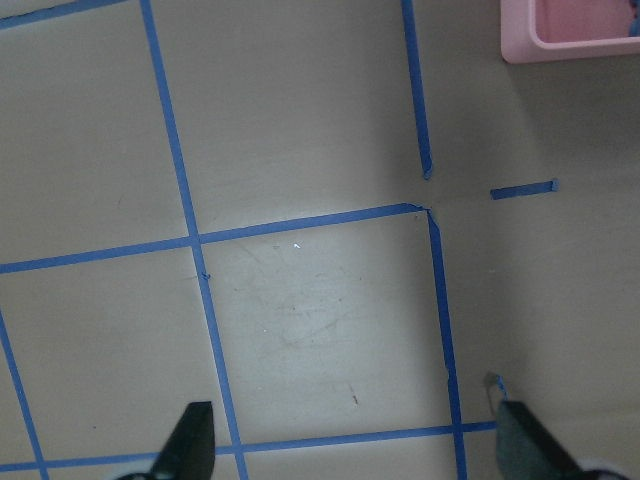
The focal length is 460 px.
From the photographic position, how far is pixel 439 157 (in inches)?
17.29

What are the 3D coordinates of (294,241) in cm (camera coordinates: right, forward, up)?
(-2.8, 46.7, 0.0)

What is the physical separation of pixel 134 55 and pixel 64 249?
0.214 m

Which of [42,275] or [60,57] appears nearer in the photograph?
[60,57]

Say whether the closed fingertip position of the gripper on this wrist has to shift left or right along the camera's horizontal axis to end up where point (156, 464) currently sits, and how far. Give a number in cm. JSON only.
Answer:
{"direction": "left", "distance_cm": 5.2}

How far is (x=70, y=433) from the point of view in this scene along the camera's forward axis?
1.747 feet

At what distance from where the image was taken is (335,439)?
1.648ft

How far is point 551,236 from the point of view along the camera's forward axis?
0.443 metres

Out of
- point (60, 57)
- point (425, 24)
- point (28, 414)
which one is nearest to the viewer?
point (425, 24)

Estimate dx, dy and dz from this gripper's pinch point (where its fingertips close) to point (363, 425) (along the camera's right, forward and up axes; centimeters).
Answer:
(3.1, 33.7, -13.9)

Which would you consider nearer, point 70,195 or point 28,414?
point 70,195

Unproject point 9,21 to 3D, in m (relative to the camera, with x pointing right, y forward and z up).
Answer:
(-0.307, 0.452, 0.216)

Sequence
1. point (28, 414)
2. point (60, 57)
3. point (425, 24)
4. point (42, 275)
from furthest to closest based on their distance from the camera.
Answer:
1. point (28, 414)
2. point (42, 275)
3. point (60, 57)
4. point (425, 24)

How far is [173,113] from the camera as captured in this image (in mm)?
454

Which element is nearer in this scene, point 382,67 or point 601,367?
point 382,67

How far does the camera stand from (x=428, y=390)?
0.483 m

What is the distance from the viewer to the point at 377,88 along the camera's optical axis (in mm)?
433

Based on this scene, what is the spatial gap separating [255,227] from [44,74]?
0.257m

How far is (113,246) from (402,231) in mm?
299

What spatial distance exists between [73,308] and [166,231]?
0.140 meters

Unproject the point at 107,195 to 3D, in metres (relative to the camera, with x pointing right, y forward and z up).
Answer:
(-0.220, 0.475, 0.048)

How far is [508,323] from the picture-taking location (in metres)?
0.462

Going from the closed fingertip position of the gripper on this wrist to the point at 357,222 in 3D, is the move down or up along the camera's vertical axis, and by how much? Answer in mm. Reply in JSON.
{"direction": "up", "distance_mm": 77}

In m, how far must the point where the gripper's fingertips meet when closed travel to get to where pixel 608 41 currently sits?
0.306

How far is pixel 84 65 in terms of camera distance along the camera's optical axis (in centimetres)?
45.3

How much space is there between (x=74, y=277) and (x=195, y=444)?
1.437 ft

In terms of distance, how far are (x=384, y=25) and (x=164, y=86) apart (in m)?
0.217
